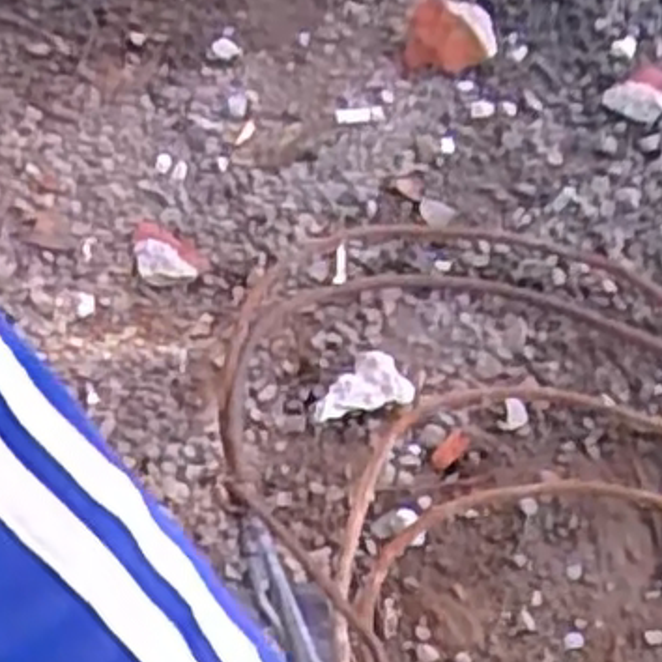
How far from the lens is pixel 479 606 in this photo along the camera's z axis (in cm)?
54.6

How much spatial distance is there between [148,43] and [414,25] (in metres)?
0.177

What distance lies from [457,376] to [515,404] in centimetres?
3.7

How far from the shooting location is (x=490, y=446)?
604 millimetres

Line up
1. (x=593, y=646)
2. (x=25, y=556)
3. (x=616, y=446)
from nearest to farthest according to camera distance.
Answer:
(x=25, y=556), (x=593, y=646), (x=616, y=446)

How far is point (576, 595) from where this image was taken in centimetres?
54.8

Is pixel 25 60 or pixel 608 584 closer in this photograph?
pixel 608 584

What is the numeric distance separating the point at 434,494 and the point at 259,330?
13.5 centimetres

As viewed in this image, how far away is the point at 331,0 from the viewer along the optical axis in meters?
0.838

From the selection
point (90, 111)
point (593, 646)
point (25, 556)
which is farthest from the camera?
point (90, 111)

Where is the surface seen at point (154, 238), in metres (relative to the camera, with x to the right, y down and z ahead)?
(-0.103, -0.053, 0.691)

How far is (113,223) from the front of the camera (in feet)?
2.318

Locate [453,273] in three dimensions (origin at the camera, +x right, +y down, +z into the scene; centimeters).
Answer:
(6.8, -3.1, 66.5)

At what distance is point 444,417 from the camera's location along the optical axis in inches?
23.79

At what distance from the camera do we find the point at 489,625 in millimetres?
540

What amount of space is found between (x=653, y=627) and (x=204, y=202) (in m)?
0.357

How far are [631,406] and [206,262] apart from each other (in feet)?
0.819

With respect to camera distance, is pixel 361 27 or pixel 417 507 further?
pixel 361 27

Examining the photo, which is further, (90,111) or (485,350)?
(90,111)

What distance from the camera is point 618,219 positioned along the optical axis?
696mm

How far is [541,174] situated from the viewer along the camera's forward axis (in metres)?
0.730

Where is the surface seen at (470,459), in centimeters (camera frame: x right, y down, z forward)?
(7.0, 6.5, 59.7)

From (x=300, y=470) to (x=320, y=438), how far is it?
0.067ft
